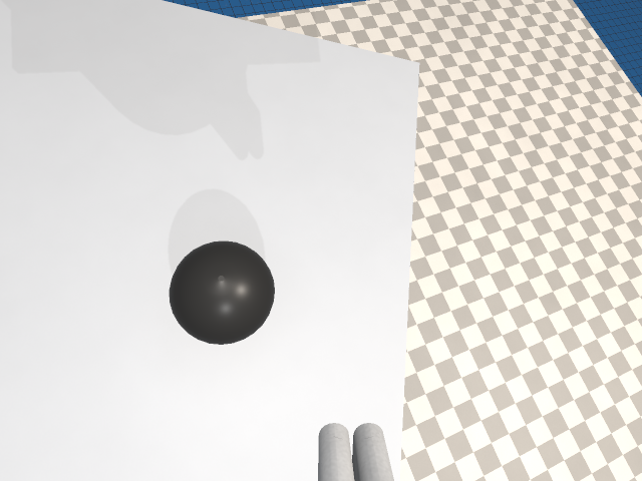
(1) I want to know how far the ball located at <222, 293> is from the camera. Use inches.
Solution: Its depth is about 8.0 inches.
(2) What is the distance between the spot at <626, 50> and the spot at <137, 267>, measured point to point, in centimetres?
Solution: That's roughly 240.6 centimetres.
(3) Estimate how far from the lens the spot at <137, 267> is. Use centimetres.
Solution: Estimated at 25.6 centimetres.
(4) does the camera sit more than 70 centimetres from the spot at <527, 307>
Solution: no
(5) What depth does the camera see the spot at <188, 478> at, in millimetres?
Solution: 222 millimetres or so.
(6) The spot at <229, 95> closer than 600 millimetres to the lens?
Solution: yes
